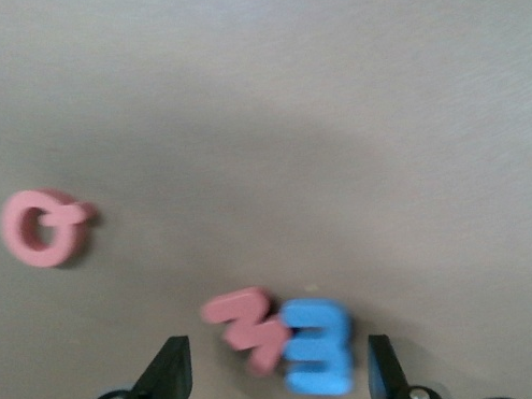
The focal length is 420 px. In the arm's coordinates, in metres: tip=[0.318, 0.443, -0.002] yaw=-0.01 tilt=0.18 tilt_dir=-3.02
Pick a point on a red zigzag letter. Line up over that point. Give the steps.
Red zigzag letter: at (249, 328)
Going straight down, the gripper lands at: (279, 349)
Offset right in the picture ≈ -0.011 m
Offset up in the picture ≈ 0.009 m
Picture right, in the arm's axes = (cos(yaw), sin(yaw)) = (cos(-0.01), sin(-0.01)) = (1.000, -0.010)
Picture up, in the arm's axes = (-sin(yaw), cos(yaw)) = (0.010, 1.000)
Move = offset right * picture right + offset up * picture up = -0.011 * (1.000, -0.010) + 0.009 * (0.010, 1.000) = (-0.011, 0.009) m
Goal = tip + move = (0.318, 0.443) + (-0.011, 0.009) = (0.307, 0.452) m
Distance to move = sqrt((-0.011)^2 + 0.009^2) = 0.014 m
Lined up before moving (within 0.02 m)? 0.014 < 0.02, so yes
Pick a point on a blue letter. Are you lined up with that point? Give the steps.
Blue letter: at (316, 347)
Going straight down, the gripper lands at: (279, 349)
Offset right in the picture ≈ 0.015 m
Offset up in the picture ≈ 0.003 m
Picture right, in the arm's axes = (cos(yaw), sin(yaw)) = (cos(-0.01), sin(-0.01)) = (1.000, -0.010)
Picture up, in the arm's axes = (-sin(yaw), cos(yaw)) = (0.010, 1.000)
Move = offset right * picture right + offset up * picture up = 0.015 * (1.000, -0.010) + 0.003 * (0.010, 1.000) = (0.015, 0.003) m
Goal = tip + move = (0.318, 0.443) + (0.015, 0.003) = (0.333, 0.446) m
Distance to move = sqrt(0.015^2 + 0.003^2) = 0.015 m
Lined up (within 0.02 m)? 0.015 < 0.02, so yes
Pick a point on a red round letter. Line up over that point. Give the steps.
Red round letter: at (41, 228)
Going straight down, the gripper lands at: (279, 349)
Offset right in the picture ≈ -0.105 m
Offset up in the picture ≈ 0.045 m
Picture right, in the arm's axes = (cos(yaw), sin(yaw)) = (cos(-0.01), sin(-0.01)) = (1.000, -0.010)
Picture up, in the arm's axes = (-sin(yaw), cos(yaw)) = (0.010, 1.000)
Move = offset right * picture right + offset up * picture up = -0.105 * (1.000, -0.010) + 0.045 * (0.010, 1.000) = (-0.105, 0.046) m
Goal = tip + move = (0.318, 0.443) + (-0.105, 0.046) = (0.213, 0.489) m
Distance to move = sqrt((-0.105)^2 + 0.046^2) = 0.115 m
Lined up before moving (within 0.02 m)? 0.115 >= 0.02, so no
